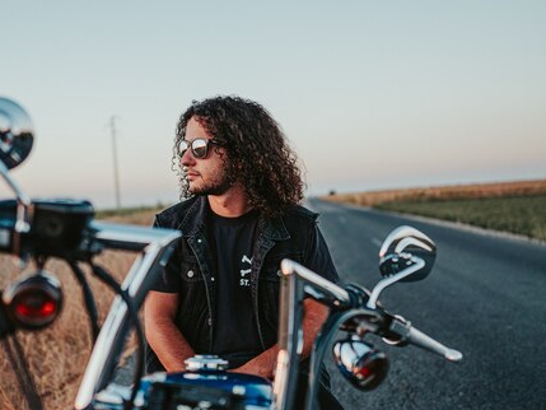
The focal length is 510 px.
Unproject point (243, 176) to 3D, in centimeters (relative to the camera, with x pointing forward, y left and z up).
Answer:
(250, 14, 14)

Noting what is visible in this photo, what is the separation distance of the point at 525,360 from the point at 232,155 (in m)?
3.57

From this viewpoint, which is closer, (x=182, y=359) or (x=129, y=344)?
(x=182, y=359)

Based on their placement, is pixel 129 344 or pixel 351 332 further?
pixel 129 344

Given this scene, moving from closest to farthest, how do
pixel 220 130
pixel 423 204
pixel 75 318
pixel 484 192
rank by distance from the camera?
pixel 220 130
pixel 75 318
pixel 423 204
pixel 484 192

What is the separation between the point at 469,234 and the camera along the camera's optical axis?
17.4 metres

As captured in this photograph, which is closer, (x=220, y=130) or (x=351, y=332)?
(x=351, y=332)

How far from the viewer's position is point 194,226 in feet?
7.69

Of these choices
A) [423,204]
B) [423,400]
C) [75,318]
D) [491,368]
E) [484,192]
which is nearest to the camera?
[423,400]

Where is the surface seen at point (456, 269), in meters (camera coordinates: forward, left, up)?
(9.71, -3.33, -1.18)

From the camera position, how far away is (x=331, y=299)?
4.18ft

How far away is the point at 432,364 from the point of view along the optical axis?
186 inches

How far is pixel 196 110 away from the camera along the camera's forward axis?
268cm

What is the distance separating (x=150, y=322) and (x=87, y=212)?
1418 millimetres

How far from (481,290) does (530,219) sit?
697 inches

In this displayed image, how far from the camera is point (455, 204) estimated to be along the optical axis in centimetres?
4866

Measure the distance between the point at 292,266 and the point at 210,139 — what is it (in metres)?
1.46

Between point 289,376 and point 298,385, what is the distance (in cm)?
63

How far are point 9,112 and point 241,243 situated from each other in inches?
60.5

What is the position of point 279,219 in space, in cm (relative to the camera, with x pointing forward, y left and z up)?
(238, -3, -7)

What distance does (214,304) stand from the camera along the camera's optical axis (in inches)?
89.0

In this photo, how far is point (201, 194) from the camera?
2369 millimetres

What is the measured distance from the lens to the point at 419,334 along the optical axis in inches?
53.5
